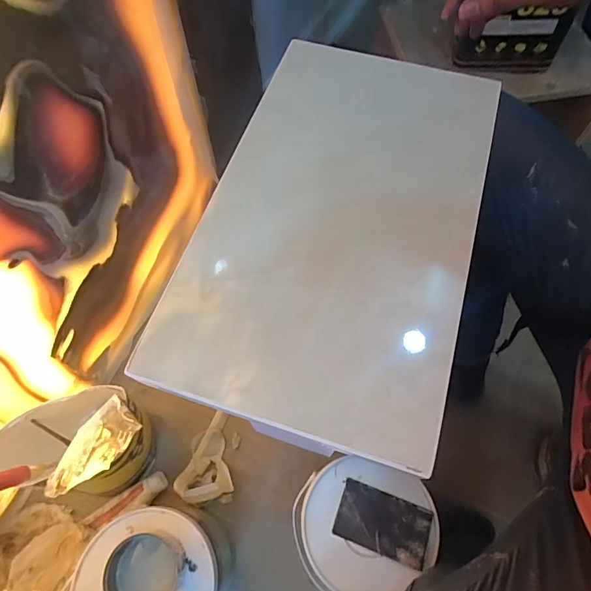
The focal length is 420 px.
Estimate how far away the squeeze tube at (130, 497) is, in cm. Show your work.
Edge pixels: (90, 526), (167, 479)
Physical span ≈ 15.5 cm
Span in pixels = √((167 - 90)² + (526 - 479)²) = 90 px
Depth = focal length × physical span / span in pixels = 420 × 15.5 / 90 = 72.3 cm
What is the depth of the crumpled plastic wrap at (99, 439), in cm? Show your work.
Edge pixels: (129, 407), (47, 497)
Physical span ≈ 15.9 cm
Span in pixels = √((129 - 47)² + (497 - 407)²) = 122 px
Depth = focal length × physical span / span in pixels = 420 × 15.9 / 122 = 54.7 cm
